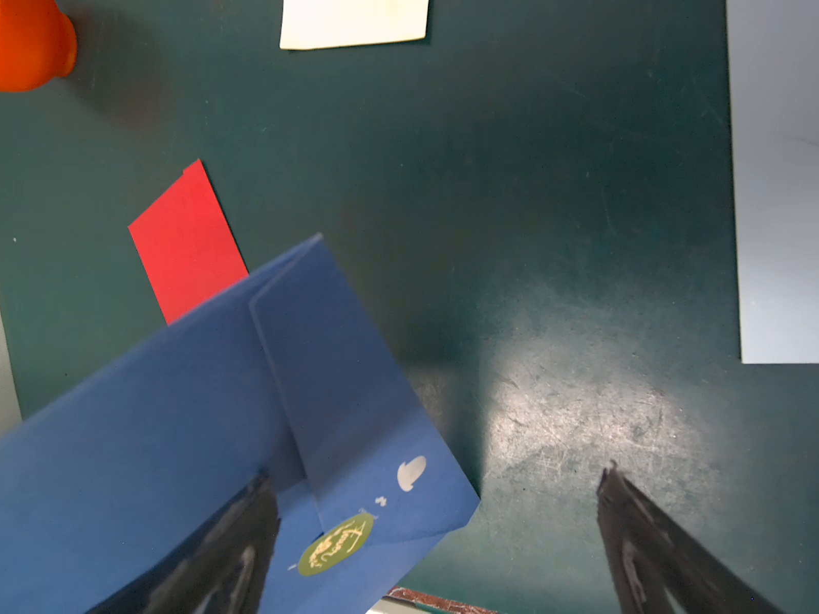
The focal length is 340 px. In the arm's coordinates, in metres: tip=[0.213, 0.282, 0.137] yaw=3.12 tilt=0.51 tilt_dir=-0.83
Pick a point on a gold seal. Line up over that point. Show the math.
Gold seal: at (336, 545)
Going straight down, the gripper lands at: (506, 369)
Gap right in the picture ≈ -0.047 m
Gap up in the picture ≈ -0.043 m
Picture right, in the arm's axes = (cos(yaw), sin(yaw)) = (cos(3.12), sin(3.12)) = (-1.000, 0.022)
Picture up, in the arm's axes = (-sin(yaw), cos(yaw)) = (-0.022, -1.000)
Move = gap right · picture right + gap up · picture up = -0.047 · (-1.000, 0.022) + (-0.043) · (-0.022, -1.000) = (0.048, 0.042) m
Goal = tip + move = (0.213, 0.282) + (0.048, 0.042) = (0.261, 0.324) m
Distance to move = √(0.048² + 0.042²) = 0.064 m
Lined up to begin with (within 0.02 m)? 0.064 ≥ 0.02, so no
